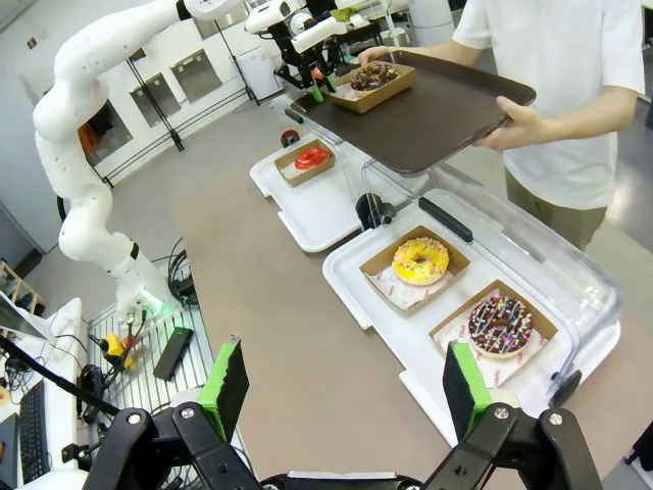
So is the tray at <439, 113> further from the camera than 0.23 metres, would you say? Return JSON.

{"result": true}

